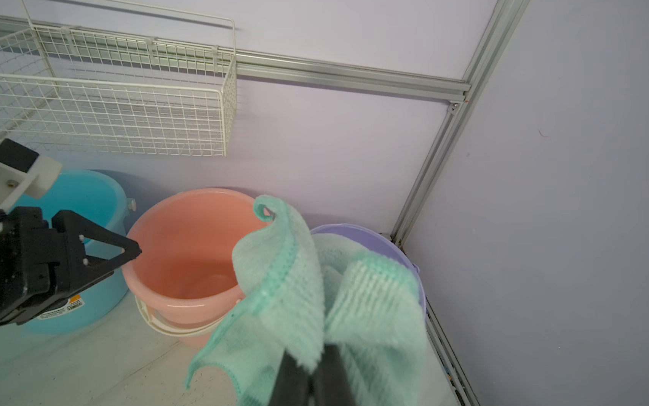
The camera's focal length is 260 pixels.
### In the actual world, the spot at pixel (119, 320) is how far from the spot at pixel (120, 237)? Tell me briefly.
11.3 inches or so.

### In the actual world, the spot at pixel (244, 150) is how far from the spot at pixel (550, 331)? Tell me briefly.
23.2 inches or so.

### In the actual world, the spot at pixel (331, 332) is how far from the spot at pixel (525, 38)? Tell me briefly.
21.9 inches or so.

